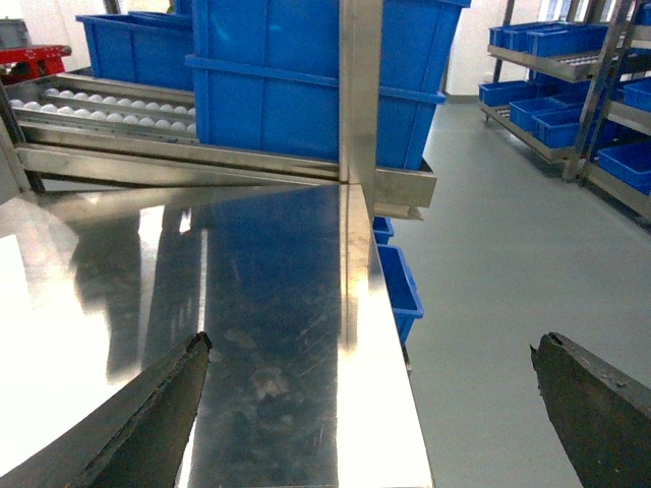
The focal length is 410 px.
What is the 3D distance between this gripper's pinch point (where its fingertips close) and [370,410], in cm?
24.7

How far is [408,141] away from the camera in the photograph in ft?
2.62

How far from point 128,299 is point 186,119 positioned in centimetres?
69.5

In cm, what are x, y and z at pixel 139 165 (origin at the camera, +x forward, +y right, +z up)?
(73.6, -35.0, 16.0)

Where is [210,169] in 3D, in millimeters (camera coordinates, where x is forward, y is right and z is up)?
(757, -228, 156)

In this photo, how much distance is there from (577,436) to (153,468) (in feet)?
0.28

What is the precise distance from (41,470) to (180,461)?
0.03 m

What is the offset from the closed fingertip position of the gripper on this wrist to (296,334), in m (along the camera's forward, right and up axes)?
(0.303, -0.045, -0.059)

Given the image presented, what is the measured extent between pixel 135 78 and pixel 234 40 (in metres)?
0.61

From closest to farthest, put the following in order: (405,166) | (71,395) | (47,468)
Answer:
1. (47,468)
2. (71,395)
3. (405,166)

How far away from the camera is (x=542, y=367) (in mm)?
96

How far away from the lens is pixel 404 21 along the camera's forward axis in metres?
0.69

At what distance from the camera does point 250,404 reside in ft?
1.08

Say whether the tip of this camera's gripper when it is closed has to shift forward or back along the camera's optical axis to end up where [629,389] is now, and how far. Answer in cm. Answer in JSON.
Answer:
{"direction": "back", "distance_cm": 2.7}

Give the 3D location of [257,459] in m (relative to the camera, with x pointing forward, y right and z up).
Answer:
(0.290, -0.053, -0.148)

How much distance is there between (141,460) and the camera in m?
0.08

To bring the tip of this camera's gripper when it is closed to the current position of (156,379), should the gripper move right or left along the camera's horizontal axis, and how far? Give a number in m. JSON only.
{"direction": "left", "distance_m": 0.045}

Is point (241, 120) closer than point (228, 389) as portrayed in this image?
No

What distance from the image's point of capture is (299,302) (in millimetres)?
450

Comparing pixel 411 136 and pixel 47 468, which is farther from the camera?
pixel 411 136

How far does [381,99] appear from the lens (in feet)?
2.48

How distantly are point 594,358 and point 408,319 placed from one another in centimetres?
101.6

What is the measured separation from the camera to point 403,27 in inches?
27.43

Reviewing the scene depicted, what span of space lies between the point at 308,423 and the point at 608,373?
27.0cm

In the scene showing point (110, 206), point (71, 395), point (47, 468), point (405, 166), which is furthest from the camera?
point (405, 166)

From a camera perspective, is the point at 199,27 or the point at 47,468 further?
the point at 199,27

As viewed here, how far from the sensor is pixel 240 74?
0.74 m
